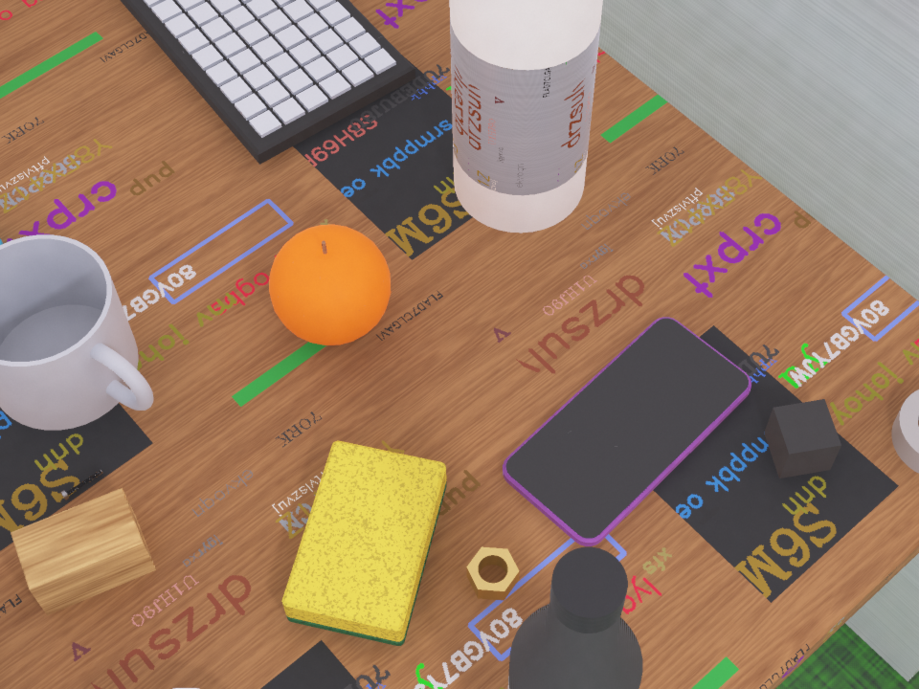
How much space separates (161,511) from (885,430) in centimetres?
43.4

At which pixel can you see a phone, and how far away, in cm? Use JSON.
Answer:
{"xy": [626, 431], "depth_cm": 85.0}

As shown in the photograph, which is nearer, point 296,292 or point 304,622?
point 304,622

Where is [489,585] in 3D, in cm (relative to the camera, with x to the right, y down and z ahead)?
(1.7, 13.4, 79.4)

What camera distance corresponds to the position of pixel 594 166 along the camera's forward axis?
96.7 centimetres

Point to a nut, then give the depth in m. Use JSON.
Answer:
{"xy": [496, 559], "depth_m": 0.808}

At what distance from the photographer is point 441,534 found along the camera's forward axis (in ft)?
2.708

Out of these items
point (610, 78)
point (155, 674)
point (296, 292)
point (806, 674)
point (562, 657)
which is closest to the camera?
point (562, 657)

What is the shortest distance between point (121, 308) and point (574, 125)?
0.295 m

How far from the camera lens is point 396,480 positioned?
2.672 feet

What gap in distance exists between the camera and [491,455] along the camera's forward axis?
85.2cm

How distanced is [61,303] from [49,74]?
205 millimetres

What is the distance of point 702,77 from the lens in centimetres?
120.4

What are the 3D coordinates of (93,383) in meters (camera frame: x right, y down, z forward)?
(-0.216, 0.023, 0.840)

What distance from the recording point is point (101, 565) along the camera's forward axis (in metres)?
0.783

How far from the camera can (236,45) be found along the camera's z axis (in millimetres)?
1007

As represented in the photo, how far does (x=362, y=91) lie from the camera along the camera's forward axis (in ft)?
3.238

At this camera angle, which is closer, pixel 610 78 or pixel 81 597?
pixel 81 597

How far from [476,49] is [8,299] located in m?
0.327
